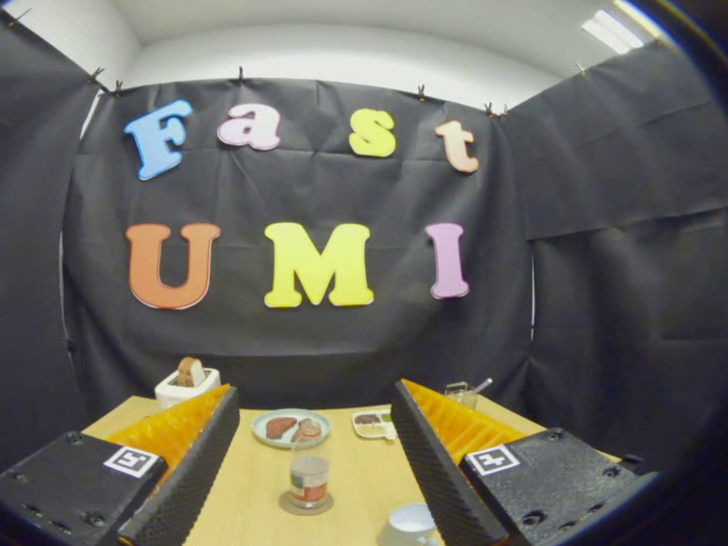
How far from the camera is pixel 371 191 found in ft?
3.455

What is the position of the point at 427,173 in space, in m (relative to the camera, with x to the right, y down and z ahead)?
(0.257, -0.434, 1.117)

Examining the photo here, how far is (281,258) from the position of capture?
927 mm

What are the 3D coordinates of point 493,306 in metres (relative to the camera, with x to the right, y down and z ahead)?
(0.522, 0.152, 1.150)

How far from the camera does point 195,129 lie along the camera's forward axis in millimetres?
894

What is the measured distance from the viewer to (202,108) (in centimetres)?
91.1

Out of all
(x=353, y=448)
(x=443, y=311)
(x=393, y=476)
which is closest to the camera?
(x=393, y=476)

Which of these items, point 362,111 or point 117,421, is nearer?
point 117,421

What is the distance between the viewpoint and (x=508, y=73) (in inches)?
57.24

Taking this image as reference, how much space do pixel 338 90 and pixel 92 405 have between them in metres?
1.724

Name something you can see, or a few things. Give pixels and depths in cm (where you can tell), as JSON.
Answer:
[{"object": "small divided dish", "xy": [373, 424], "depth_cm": 69.0}, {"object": "wooden table", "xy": [351, 539]}, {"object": "white toaster", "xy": [186, 383], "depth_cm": 59.4}, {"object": "clear glass container", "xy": [460, 392]}]

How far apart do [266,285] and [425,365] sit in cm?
63.3

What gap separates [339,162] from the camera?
103.0 cm

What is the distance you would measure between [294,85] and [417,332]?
3.983ft

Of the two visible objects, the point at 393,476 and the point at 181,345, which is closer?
the point at 393,476

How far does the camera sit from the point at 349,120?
3.511 ft

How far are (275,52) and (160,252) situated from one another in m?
1.219

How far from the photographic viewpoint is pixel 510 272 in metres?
1.183
